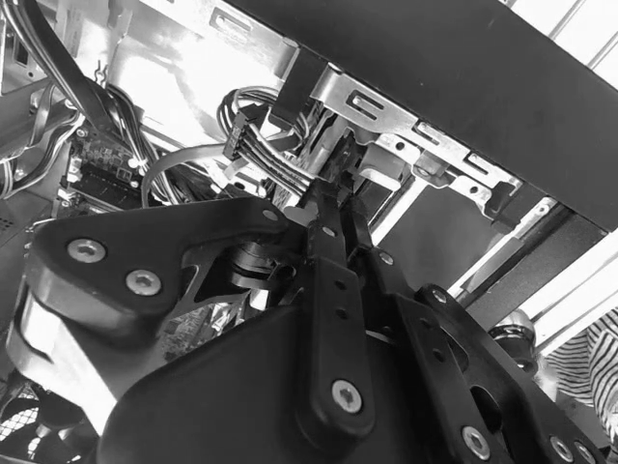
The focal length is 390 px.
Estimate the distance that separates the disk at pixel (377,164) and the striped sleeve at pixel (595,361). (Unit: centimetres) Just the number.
70.4
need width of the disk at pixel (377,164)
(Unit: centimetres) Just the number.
1.7
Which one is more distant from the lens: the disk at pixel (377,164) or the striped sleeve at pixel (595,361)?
striped sleeve
